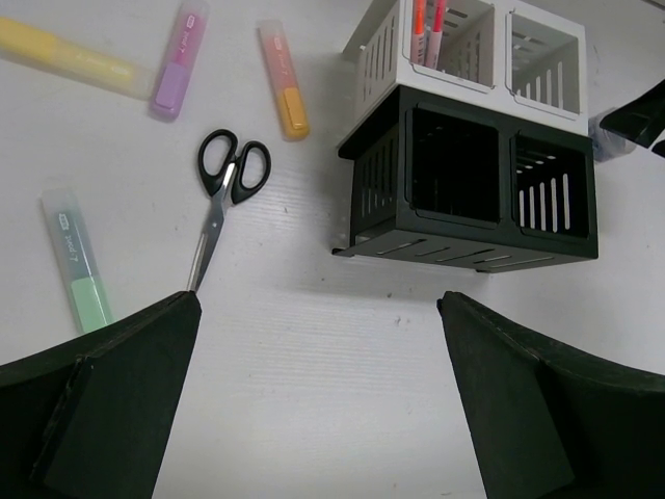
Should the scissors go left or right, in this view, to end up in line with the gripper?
Right
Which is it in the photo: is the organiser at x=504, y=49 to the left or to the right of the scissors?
Right
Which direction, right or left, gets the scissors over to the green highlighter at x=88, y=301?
Left
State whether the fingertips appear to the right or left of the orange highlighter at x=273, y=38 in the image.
Right
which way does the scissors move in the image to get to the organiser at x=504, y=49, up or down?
Up
